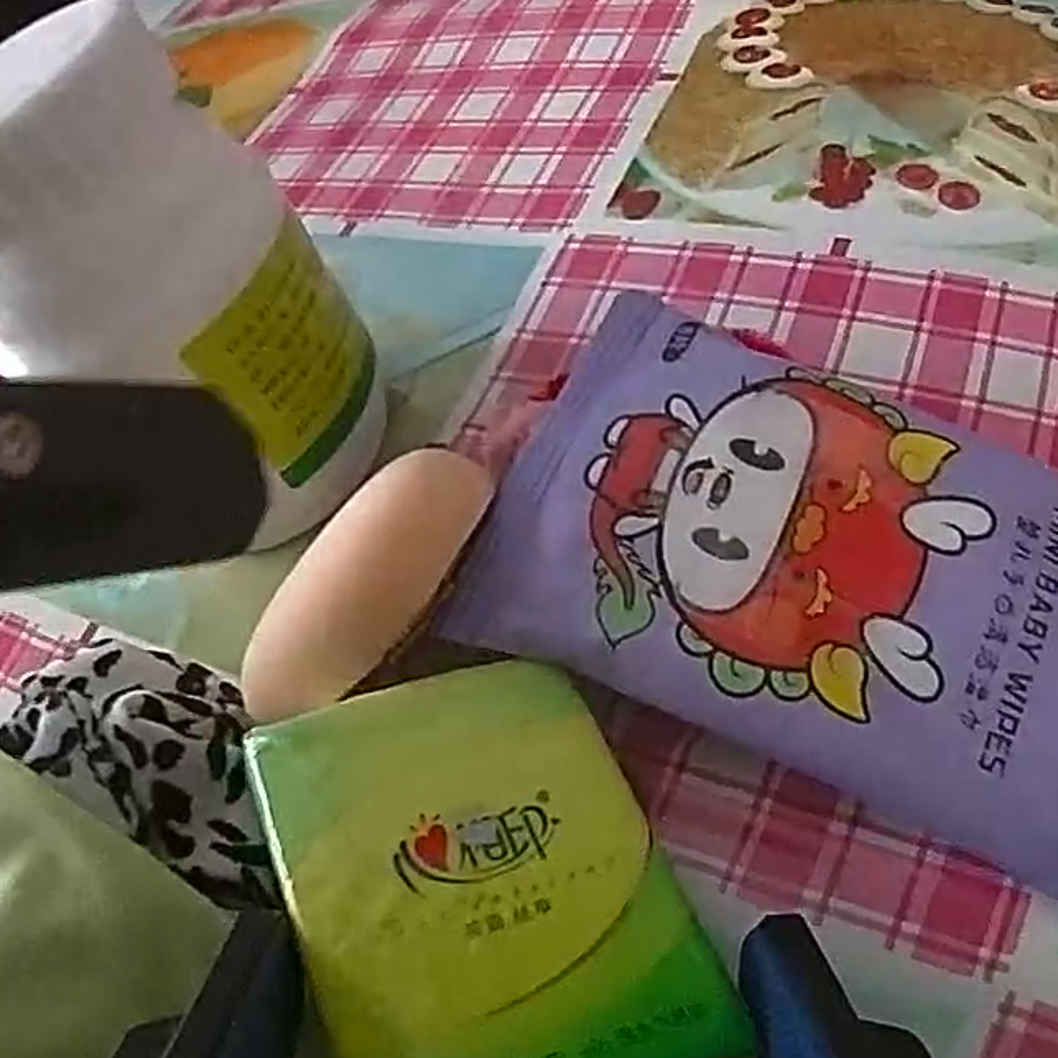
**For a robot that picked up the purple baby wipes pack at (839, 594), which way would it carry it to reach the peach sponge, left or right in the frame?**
left

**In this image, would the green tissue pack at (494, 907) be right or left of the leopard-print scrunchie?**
right

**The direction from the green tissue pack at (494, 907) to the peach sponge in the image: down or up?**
up

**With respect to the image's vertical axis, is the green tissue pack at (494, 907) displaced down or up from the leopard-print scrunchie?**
down

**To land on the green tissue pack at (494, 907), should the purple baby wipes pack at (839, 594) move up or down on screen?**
down

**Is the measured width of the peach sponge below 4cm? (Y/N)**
Y

